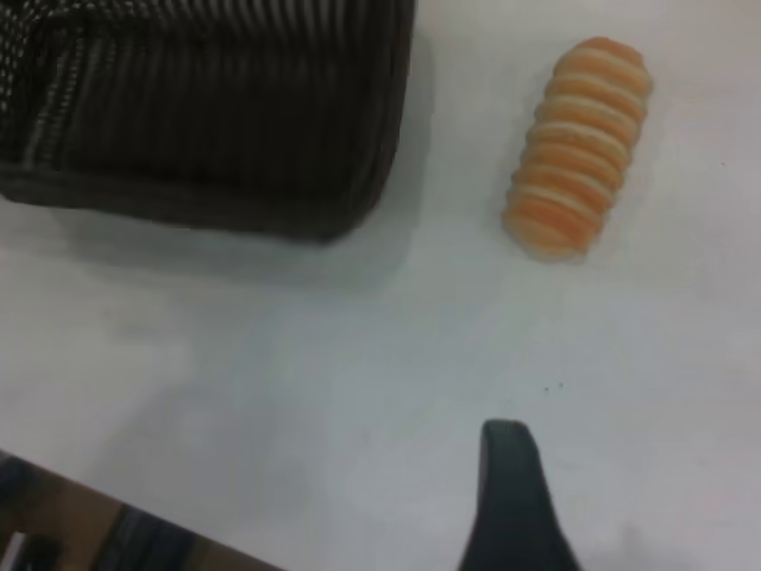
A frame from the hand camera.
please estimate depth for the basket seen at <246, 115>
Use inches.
20.0in
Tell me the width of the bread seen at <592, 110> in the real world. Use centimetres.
6.3cm
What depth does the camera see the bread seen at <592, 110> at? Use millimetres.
444mm
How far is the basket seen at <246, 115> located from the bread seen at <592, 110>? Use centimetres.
23.2cm
